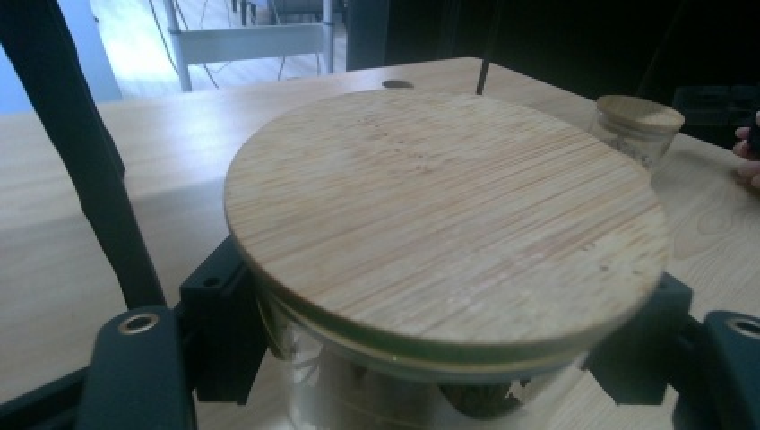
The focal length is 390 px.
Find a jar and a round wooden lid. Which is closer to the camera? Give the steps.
Jar: at (637, 124), depth ≈ 31.1 cm
Round wooden lid: at (450, 230), depth ≈ 6.4 cm
Depths: 6.4 < 31.1
Closer: round wooden lid
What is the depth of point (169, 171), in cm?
34.4
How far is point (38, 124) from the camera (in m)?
0.39
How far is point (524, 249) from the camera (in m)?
0.06
